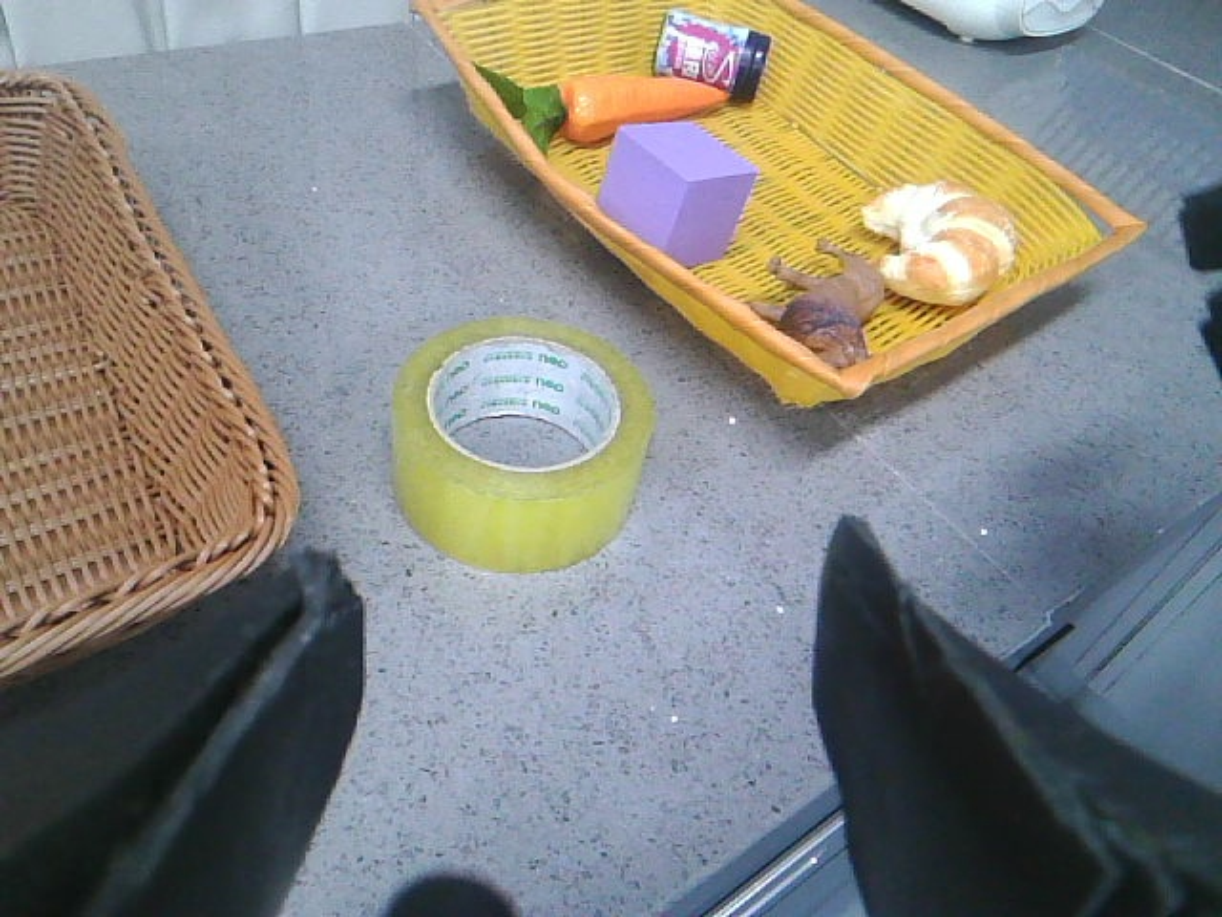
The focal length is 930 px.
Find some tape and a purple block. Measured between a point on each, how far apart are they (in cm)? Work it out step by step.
Tape: pixel (506, 516), depth ~ 36.5 cm
Purple block: pixel (676, 186), depth ~ 49.6 cm
Gap in the image plane ~ 17.8 cm
Depth gap = 49.6 - 36.5 = 13.1 cm
Straight-line distance = sqrt(gap in the image plane**2 + depth gap**2) = sqrt(17.8**2 + 13.1**2) = 22.1 cm
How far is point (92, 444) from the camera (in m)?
0.385
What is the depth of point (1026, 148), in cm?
59.2
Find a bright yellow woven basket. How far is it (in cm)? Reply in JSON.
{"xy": [842, 125], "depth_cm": 66.9}
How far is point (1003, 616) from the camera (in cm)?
41.2
